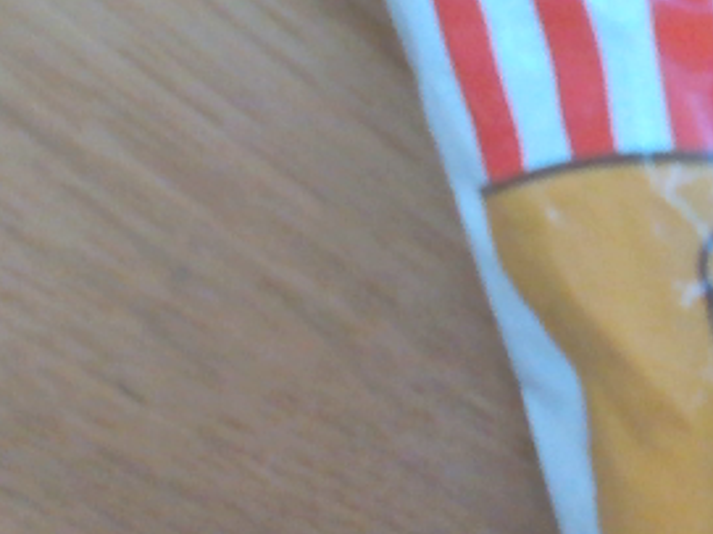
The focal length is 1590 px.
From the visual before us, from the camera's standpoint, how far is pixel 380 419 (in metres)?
0.138

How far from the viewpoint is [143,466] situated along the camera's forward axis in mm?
128

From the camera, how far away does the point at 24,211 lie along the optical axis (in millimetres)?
122

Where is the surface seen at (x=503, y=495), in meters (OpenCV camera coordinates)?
(0.013, 0.021, 0.145)

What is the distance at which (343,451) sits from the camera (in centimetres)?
13.6

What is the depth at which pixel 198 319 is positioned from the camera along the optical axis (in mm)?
129

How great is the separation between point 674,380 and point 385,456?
34mm

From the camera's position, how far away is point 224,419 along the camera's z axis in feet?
0.430

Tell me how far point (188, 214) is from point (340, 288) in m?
0.015

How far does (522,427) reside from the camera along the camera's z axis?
145 mm

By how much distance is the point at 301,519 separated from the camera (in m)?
0.135

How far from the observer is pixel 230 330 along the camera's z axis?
0.428 ft

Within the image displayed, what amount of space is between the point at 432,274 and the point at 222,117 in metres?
0.024

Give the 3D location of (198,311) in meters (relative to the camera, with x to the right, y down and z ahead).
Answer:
(-0.013, 0.004, 0.129)

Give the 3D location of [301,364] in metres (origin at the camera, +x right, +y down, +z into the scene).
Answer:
(-0.005, 0.008, 0.134)
